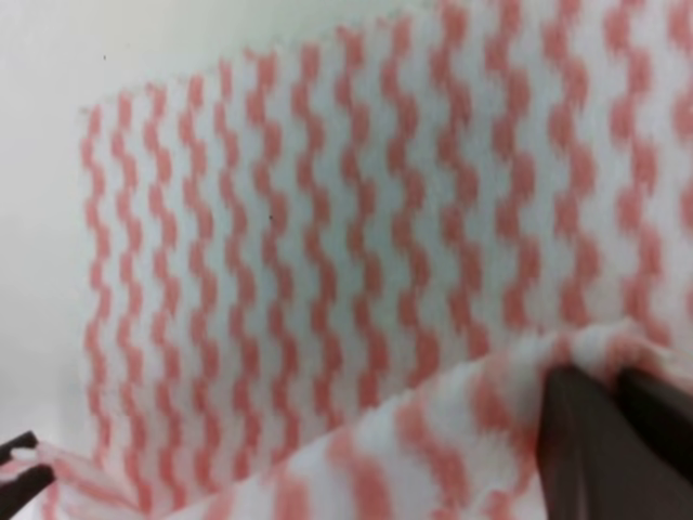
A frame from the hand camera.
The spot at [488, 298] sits 16.2cm from the camera.
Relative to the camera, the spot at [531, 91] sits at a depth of 16.1cm.
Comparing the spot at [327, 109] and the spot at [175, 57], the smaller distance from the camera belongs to the spot at [327, 109].
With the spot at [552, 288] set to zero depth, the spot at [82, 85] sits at 7.5cm.
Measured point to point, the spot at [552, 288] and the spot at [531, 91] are 4.8cm apart.
